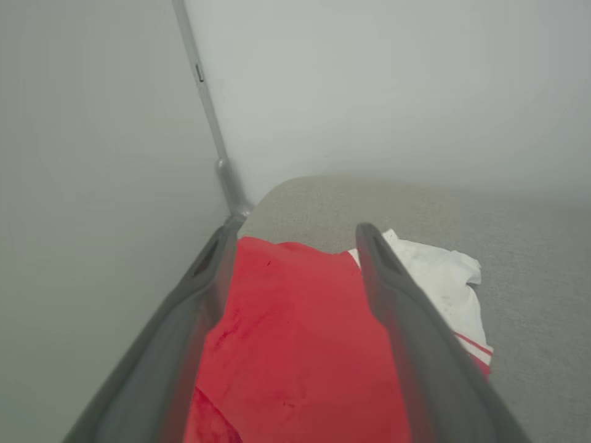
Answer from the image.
What's the z-distance of the spot at x=533, y=250 from the camera?
approximately 33.5 centimeters
For the red cloth near x=294, y=344 and the spot at x=420, y=322, whose distance to the camera is larger?
the red cloth near x=294, y=344
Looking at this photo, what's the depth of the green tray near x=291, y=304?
no green tray in this image
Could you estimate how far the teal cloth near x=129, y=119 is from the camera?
can't see any teal cloth
